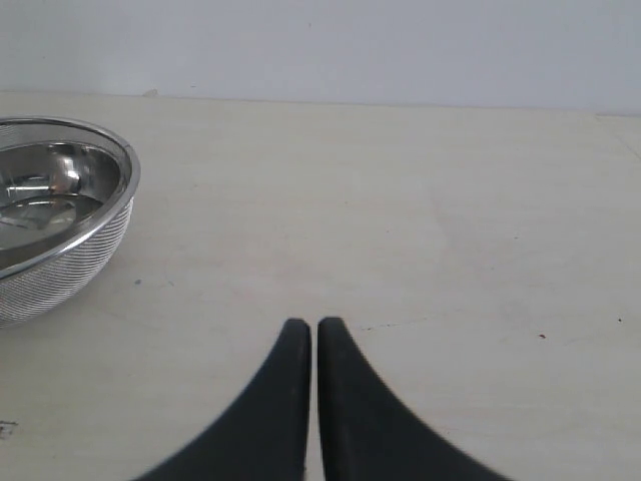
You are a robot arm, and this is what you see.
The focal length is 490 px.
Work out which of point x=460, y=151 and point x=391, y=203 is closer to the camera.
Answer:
point x=391, y=203
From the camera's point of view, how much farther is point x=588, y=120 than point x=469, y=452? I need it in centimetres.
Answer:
38.8 centimetres
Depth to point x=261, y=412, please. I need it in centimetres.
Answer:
7.7 centimetres
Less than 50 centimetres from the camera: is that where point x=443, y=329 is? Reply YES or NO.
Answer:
YES
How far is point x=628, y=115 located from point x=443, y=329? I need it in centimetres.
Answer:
52.1 centimetres
